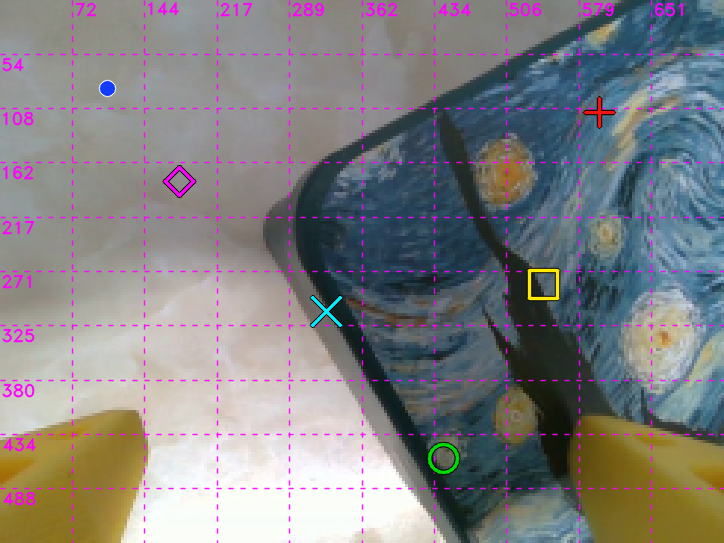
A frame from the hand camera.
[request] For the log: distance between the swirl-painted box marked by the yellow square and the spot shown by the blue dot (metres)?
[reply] 0.127
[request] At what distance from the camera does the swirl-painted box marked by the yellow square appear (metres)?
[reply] 0.085
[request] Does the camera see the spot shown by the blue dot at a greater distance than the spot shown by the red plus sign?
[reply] yes
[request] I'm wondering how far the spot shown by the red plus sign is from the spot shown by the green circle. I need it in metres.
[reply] 0.073
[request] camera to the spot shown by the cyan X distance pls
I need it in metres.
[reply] 0.078
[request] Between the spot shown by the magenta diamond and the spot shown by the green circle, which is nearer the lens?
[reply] spot shown by the green circle
